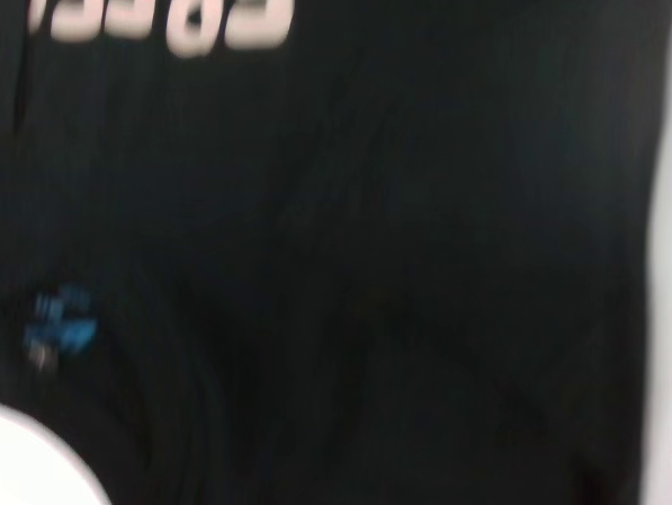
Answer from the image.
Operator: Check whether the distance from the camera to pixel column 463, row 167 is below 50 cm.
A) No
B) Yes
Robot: B
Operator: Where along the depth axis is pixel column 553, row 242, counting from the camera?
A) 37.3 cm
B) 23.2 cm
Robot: B
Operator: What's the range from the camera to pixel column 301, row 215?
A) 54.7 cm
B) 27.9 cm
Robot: B
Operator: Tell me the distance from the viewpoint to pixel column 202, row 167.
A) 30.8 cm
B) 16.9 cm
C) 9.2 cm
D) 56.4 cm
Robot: A
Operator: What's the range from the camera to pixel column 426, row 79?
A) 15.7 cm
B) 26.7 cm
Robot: B
